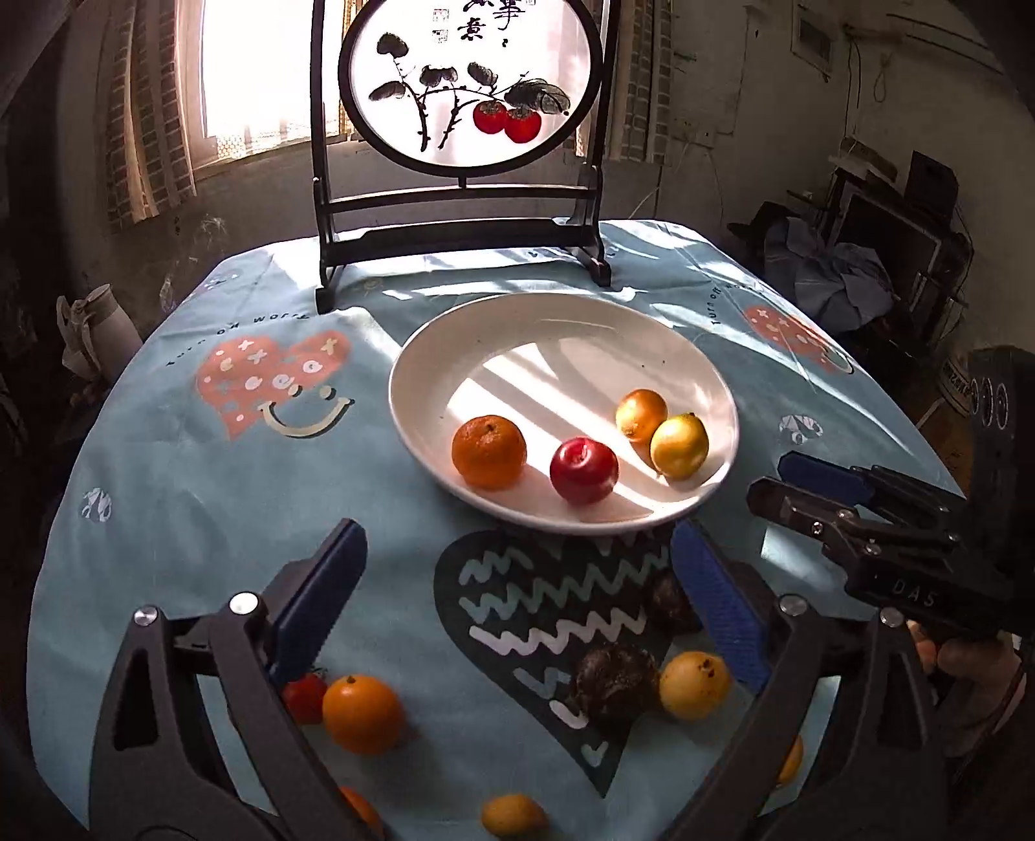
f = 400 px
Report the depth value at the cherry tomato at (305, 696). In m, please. 0.13
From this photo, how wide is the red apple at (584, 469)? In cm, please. 4
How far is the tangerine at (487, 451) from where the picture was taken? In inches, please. 9
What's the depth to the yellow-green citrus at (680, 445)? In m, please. 0.23
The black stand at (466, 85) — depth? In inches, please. 13
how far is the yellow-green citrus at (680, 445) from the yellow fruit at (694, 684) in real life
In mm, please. 143
